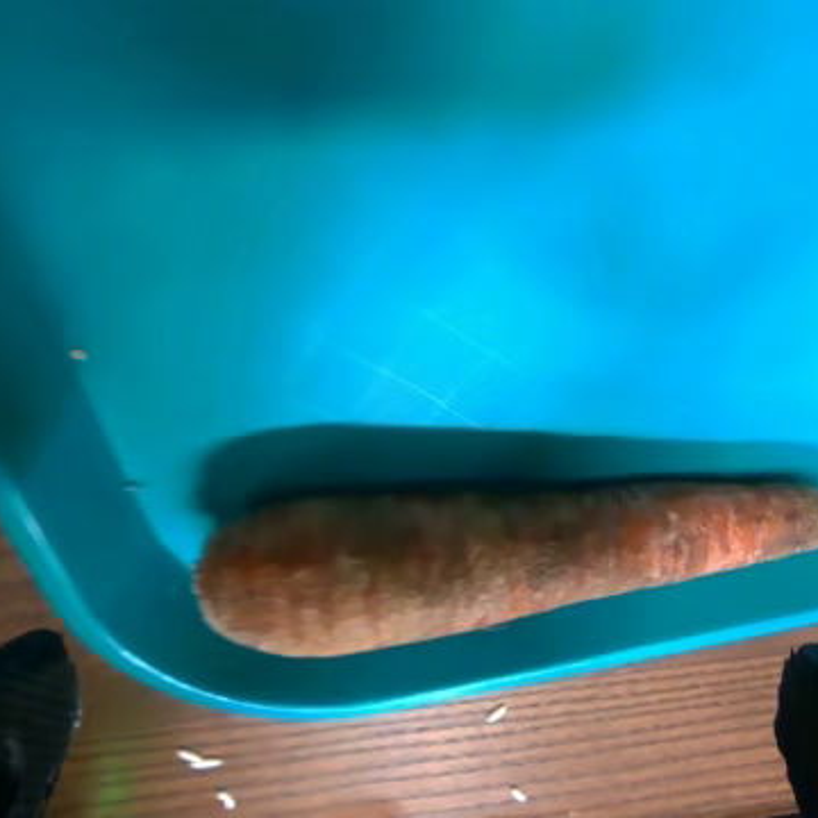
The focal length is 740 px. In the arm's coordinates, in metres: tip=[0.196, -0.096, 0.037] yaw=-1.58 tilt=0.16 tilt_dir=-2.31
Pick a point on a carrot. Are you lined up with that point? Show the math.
Carrot: at (521, 557)
Going straight down, the gripper lands at: (400, 509)
Gap right in the picture ≈ 0.020 m
Gap up in the picture ≈ -0.009 m
Picture right, in the arm's axes = (cos(yaw), sin(yaw)) = (cos(-1.58), sin(-1.58)) = (-0.009, -1.000)
Picture up, in the arm's axes = (-sin(yaw), cos(yaw)) = (1.000, -0.009)
Move = gap right * picture right + gap up * picture up = 0.020 * (-0.009, -1.000) + (-0.009) * (1.000, -0.009) = (-0.009, -0.020) m
Goal = tip + move = (0.196, -0.096) + (-0.009, -0.020) = (0.187, -0.116) m
Length of the move = sqrt((-0.009)^2 + (-0.020)^2) = 0.022 m
Lined up (within 0.02 m)? 0.022 >= 0.02, so no
